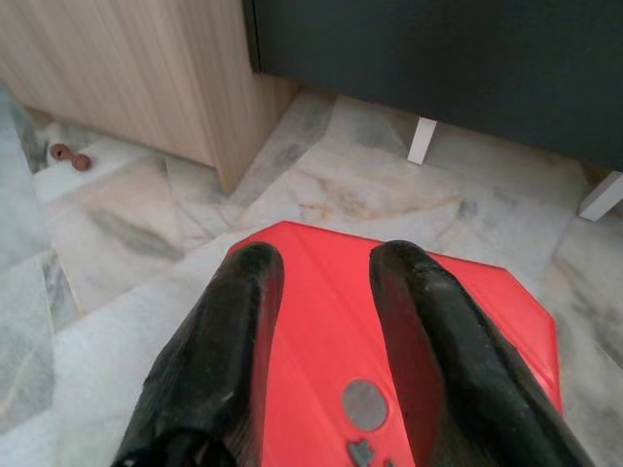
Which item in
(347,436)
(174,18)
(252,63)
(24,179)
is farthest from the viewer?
(24,179)

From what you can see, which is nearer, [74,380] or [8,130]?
[74,380]

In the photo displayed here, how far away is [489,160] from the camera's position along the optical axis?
954 mm

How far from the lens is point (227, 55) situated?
2.291ft

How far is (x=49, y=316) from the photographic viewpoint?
750 mm

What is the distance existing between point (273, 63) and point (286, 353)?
0.633 meters

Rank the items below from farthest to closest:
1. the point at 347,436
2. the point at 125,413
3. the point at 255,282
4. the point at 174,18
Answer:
the point at 125,413 → the point at 174,18 → the point at 347,436 → the point at 255,282

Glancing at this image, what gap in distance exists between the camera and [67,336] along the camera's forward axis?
2.395 feet

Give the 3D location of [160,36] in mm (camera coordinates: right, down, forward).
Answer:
(-228, -291, 582)

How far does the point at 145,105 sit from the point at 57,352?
0.488 m

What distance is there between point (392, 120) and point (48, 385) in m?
0.948

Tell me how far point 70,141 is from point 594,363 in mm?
1252

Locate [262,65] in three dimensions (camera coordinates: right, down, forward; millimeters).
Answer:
(-99, -327, 775)

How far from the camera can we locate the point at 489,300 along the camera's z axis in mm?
314

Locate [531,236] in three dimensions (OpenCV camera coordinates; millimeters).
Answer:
(479, 15, 845)

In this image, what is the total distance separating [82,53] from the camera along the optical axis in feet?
2.254

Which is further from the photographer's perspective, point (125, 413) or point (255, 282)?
point (125, 413)

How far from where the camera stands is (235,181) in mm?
894

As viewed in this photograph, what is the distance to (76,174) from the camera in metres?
0.929

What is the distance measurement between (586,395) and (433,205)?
0.450m

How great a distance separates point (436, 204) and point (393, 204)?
0.098 meters

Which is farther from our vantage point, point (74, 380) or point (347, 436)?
point (74, 380)

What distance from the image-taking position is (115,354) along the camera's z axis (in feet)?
2.337
